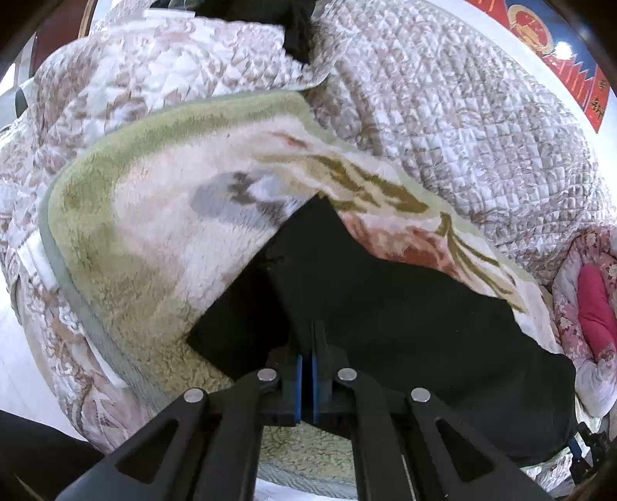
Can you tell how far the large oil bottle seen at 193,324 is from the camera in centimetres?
Large oil bottle not found.
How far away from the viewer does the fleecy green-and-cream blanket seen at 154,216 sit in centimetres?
14.3
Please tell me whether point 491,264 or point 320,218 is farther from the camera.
point 491,264
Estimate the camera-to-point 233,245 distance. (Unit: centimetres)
14.1
